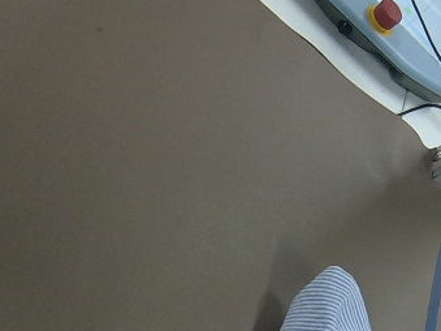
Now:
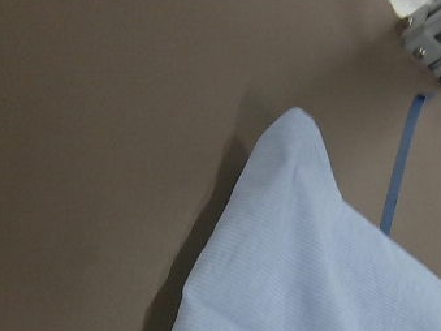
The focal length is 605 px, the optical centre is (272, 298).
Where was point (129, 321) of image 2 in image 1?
out of view
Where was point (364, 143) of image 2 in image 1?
[399, 286]
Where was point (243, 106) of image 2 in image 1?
[276, 259]
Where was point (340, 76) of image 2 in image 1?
[372, 216]
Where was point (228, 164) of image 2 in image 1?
[261, 325]
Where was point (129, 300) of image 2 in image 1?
out of view
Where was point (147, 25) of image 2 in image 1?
[178, 182]
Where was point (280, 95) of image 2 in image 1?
[313, 243]
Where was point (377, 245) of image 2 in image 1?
out of view
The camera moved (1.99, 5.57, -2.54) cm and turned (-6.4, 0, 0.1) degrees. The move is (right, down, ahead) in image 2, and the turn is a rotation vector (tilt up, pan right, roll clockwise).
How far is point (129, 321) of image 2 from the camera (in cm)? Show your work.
Match in image 1: out of view, so can't triangulate
Depth ≈ 29.6 cm
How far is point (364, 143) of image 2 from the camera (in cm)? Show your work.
Match in image 1: (399, 286)
Lens distortion: small
Corrected for the turn = (399, 286) rotated by (6.4, 0, -0.1) degrees = (400, 218)
Disparity in y = 218 - 143 = 75 px
Pixels from centre = 218 - 298 = -80 px
Depth = (focal length × move down - pixels from centre × move ahead) / disparity = (605 × 5.57 - (-80) × (-2.54)) / 75 = (3369.85 - 203.2) / 75 = 3166.65 / 75 = 42.2 cm
